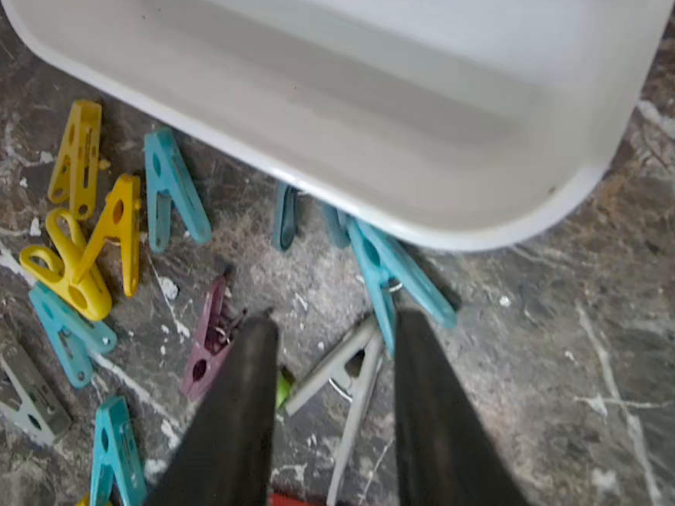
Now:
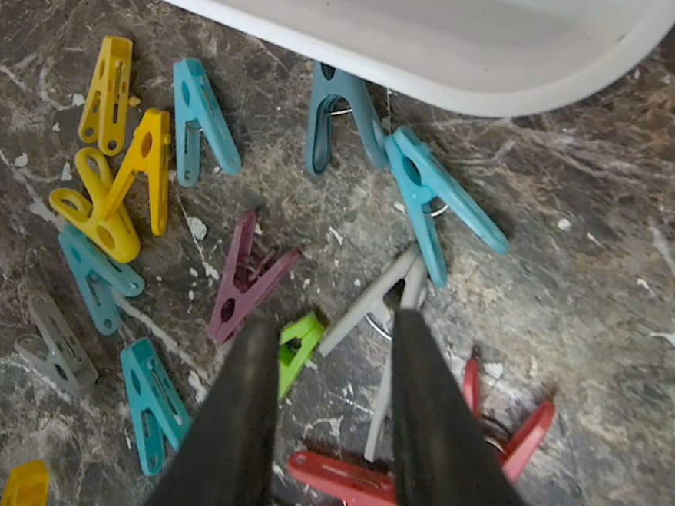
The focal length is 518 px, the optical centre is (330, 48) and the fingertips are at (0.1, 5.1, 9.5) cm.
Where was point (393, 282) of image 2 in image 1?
[353, 352]
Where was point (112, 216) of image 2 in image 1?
[84, 277]
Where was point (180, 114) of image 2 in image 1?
[151, 183]
